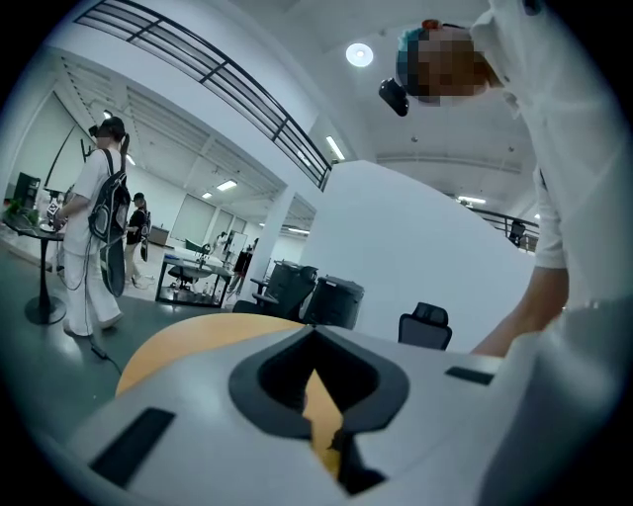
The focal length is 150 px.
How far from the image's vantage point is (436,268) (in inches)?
66.02

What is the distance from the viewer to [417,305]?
1.106m

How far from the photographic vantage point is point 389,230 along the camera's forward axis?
213.7 cm

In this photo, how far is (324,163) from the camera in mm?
3178

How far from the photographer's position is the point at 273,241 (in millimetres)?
2491

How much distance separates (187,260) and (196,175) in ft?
8.599

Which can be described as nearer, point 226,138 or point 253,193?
point 226,138

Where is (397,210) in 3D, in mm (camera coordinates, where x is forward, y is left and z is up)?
(2138, -1265, 686)

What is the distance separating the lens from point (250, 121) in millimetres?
1633

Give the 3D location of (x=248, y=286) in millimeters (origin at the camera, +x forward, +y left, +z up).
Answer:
(2272, 1103, -533)

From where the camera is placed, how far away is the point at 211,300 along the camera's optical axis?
195.6cm

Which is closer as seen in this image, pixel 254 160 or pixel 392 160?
pixel 254 160

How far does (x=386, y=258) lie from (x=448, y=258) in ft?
2.857

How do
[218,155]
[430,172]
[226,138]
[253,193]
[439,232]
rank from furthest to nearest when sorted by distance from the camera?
1. [430,172]
2. [253,193]
3. [218,155]
4. [439,232]
5. [226,138]

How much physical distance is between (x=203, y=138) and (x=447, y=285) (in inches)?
158.58

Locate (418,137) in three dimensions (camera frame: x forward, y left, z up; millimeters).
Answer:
(3347, -3122, 3547)

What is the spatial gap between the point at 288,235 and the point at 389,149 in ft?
15.452

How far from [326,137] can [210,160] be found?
3195mm

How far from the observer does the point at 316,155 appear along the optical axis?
3044mm

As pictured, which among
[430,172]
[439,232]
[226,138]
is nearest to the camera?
[226,138]

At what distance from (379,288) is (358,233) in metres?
0.931

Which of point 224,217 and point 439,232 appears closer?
point 439,232

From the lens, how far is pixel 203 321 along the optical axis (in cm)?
46.7
